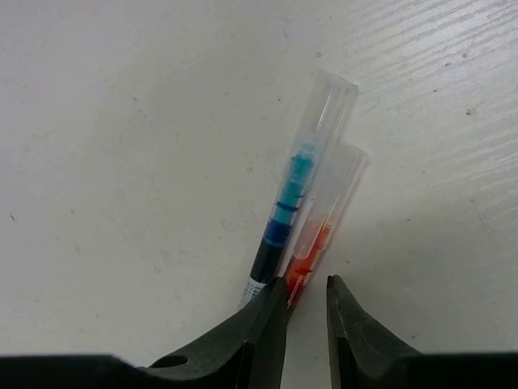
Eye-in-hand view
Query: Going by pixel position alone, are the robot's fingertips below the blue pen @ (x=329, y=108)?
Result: Yes.
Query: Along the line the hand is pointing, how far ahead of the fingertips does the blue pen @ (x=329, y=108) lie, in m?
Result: Roughly 0.047 metres ahead of the tips.
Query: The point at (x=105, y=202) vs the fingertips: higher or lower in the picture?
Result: In the picture, the point at (x=105, y=202) appears higher than the fingertips.
